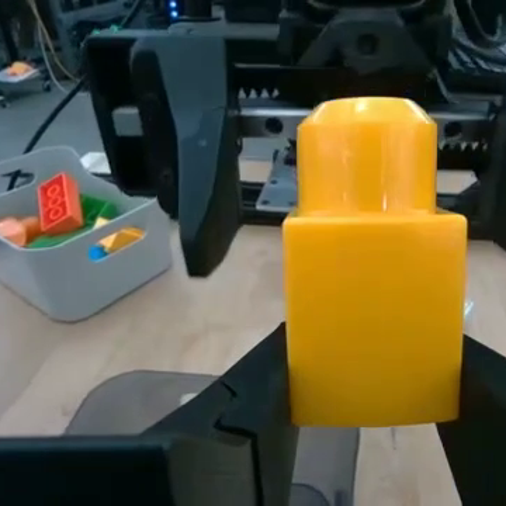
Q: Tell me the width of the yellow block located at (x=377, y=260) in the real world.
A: 1.3 inches
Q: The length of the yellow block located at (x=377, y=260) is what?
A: 2.4 inches
